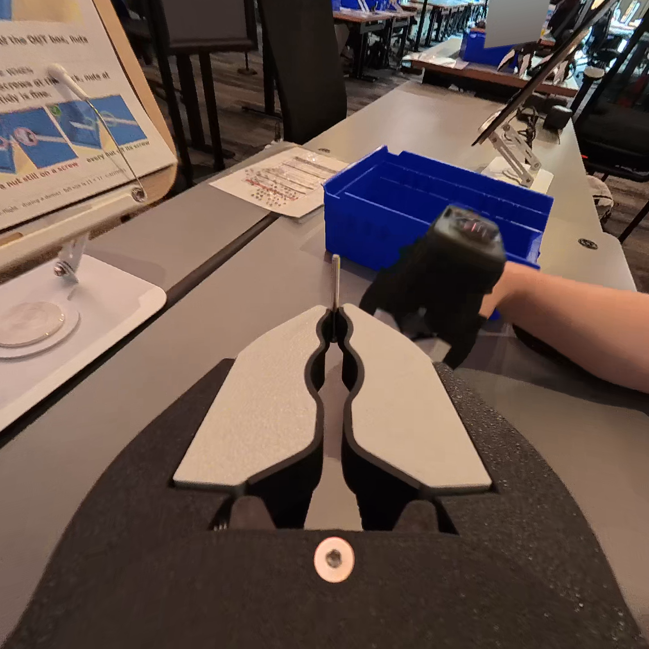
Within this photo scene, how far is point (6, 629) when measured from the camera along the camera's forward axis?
7.97 inches

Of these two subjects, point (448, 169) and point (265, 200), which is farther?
point (265, 200)

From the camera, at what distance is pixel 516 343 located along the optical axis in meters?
0.403

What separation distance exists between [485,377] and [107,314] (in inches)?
16.84

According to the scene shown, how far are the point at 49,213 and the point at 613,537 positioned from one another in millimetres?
510

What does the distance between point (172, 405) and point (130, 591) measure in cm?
4.0

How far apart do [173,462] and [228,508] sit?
1.6 cm

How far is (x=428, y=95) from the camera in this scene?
1.441 m

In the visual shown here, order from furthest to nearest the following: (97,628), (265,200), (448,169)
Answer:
(265,200), (448,169), (97,628)

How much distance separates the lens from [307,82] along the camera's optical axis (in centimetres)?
115.4

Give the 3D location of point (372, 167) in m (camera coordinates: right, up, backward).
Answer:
(0.082, 0.259, -0.545)

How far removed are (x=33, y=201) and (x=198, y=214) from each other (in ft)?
1.027

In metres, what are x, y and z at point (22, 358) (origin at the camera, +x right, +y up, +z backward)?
(-0.287, -0.032, -0.328)

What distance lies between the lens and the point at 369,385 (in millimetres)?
87

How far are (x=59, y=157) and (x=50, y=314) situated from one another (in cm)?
17.6

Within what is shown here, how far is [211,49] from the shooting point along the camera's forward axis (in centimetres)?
75.3

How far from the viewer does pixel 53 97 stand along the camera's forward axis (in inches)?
9.92

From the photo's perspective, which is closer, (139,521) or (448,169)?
(139,521)

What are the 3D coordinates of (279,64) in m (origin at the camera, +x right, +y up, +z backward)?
(-0.130, 0.793, -1.026)

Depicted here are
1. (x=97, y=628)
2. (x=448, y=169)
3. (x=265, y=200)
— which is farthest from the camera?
(x=265, y=200)

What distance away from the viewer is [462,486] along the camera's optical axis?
0.062m

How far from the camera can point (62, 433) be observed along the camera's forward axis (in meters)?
0.285
